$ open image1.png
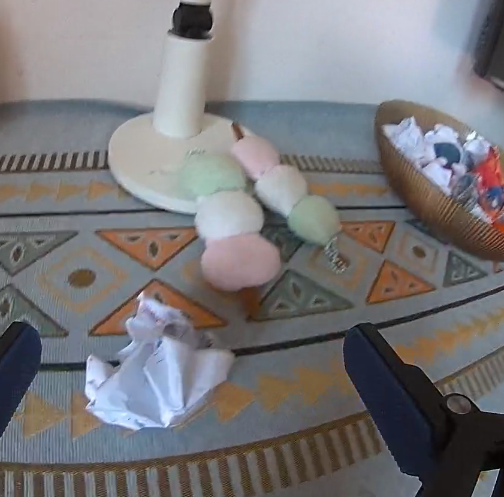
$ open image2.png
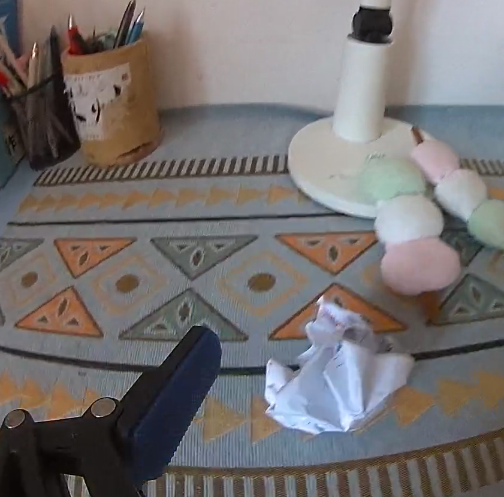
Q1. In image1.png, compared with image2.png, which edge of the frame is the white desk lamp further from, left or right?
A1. right

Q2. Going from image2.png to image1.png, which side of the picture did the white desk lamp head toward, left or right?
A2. left

